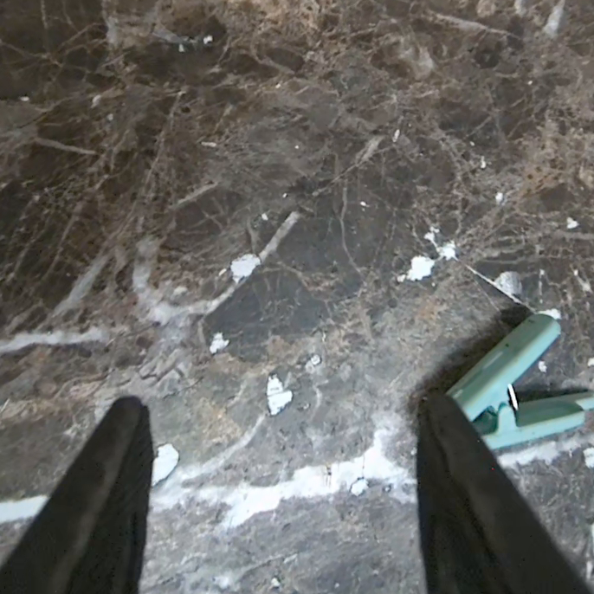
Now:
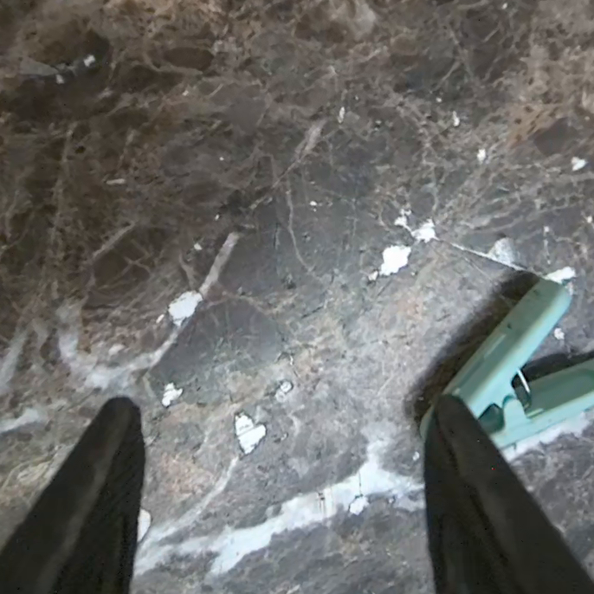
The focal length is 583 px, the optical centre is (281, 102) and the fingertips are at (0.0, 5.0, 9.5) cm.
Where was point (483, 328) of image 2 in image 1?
[483, 345]
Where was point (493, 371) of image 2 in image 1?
[491, 379]
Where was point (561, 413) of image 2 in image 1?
[543, 429]
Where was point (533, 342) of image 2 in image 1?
[524, 364]
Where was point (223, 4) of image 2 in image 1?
[320, 23]
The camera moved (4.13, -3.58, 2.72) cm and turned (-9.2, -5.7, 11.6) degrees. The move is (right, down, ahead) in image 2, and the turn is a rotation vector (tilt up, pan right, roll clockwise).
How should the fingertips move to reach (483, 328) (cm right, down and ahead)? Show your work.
In image 1: (483, 345)
Lens distortion: small
Corrected for the turn = (483, 345) rotated by (9.2, 5.7, -11.6) degrees = (575, 199)
Shift in y = 199 - 328 = -129 px
Pixels from centre = 199 - 102 = 97 px
Depth = (focal length × move down - pixels from centre × move ahead) / shift = (583 × (-3.58) - 97 × 2.72) / (-129) = (-2087.14 - 263.84) / (-129) = -2350.98 / (-129) = 18.2 cm
Right of the camera ≈ 6.3 cm
Down from the camera ≈ 6.6 cm
Offset = (right, down, depth) - fingertips = (6.3, 6.6, 18.2) - (0.0, 5.0, 9.5) = (6.3, 1.6, 8.7) cm
Would the fingertips close on that exact spot? no
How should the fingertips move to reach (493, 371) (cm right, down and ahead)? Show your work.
In image 1: (491, 379)
Lens distortion: small
Corrected for the turn = (491, 379) rotated by (9.2, 5.7, -11.6) degrees = (588, 230)
Shift in y = 230 - 371 = -141 px
Pixels from centre = 230 - 102 = 128 px
Depth = (focal length × move down - pixels from centre × move ahead) / shift = (583 × (-3.58) - 128 × 2.72) / (-141) = (-2087.14 - 348.16) / (-141) = -2435.3 / (-141) = 17.3 cm
Right of the camera ≈ 6.3 cm
Down from the camera ≈ 7.5 cm
Offset = (right, down, depth) - fingertips = (6.3, 7.5, 17.3) - (0.0, 5.0, 9.5) = (6.3, 2.5, 7.8) cm
Would the fingertips close on that exact spot? no
